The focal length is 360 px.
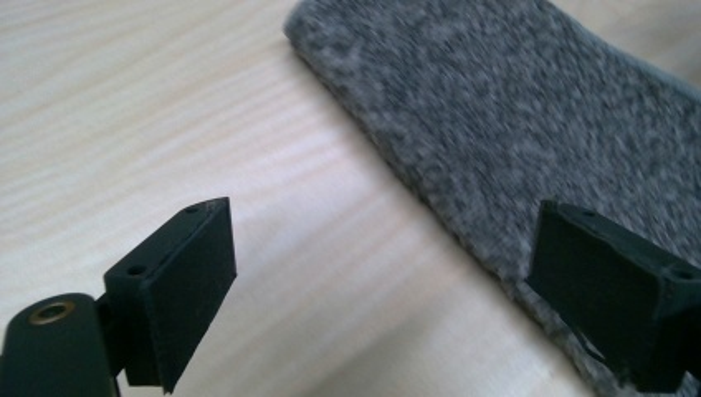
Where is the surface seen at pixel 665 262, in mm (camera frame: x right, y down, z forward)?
(54, 11, 62)

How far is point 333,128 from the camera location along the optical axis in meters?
0.171

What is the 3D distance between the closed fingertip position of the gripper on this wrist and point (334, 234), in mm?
36

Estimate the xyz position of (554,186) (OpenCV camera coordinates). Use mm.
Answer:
(90, -6, 158)

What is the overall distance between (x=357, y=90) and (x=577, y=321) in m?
0.128

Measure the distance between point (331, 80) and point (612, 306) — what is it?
14.3cm

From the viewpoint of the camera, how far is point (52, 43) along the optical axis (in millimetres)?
180

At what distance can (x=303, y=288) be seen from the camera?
13.4 centimetres

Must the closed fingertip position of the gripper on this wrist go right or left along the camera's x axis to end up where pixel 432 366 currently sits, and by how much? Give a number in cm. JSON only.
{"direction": "right", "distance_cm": 1.9}

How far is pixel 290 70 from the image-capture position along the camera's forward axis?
0.186m

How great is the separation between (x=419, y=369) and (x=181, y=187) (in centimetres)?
11.7

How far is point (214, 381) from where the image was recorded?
11.8 cm

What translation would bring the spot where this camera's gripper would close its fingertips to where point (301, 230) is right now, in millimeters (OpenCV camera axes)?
(-29, 5, 31)

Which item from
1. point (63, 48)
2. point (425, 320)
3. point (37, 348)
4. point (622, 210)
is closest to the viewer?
point (37, 348)

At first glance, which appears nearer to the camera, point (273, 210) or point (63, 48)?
point (273, 210)

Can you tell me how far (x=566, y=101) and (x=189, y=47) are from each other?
0.197 metres

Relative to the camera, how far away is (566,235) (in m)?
0.076

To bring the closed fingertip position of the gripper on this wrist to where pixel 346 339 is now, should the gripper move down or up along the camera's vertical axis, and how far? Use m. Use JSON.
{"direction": "down", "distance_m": 0.043}

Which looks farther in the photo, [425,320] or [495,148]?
[495,148]

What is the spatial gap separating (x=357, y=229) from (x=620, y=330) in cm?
9.6

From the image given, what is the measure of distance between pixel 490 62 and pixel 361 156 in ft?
0.294

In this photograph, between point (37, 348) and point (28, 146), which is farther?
point (28, 146)

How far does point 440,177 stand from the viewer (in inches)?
5.92

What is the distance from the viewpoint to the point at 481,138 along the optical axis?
0.163 m

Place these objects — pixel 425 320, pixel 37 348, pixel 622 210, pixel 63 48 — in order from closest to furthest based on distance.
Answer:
1. pixel 37 348
2. pixel 425 320
3. pixel 622 210
4. pixel 63 48

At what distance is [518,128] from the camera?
170 mm

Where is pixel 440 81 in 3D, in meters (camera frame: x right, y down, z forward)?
(0.044, -0.057, 0.175)
